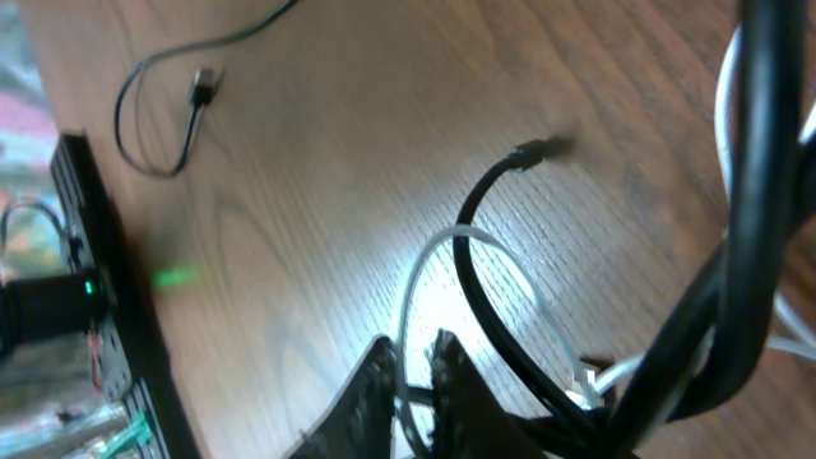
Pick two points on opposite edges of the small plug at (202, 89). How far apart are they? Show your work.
Actual size ~ 3.0 cm
Edge pixels: (198, 106), (209, 69)
Apparent size = sqrt((209 - 198)**2 + (106 - 69)**2) = 39 px
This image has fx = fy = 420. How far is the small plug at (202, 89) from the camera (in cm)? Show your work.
Distance = focal length * actual size / apparent size = 420 * 3.0 / 39 = 32.3 cm
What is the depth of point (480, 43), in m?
0.19
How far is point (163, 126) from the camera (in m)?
0.37
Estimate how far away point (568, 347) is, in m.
0.17
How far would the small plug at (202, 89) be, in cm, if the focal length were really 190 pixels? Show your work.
Distance = focal length * actual size / apparent size = 190 * 3.0 / 39 = 14.6 cm
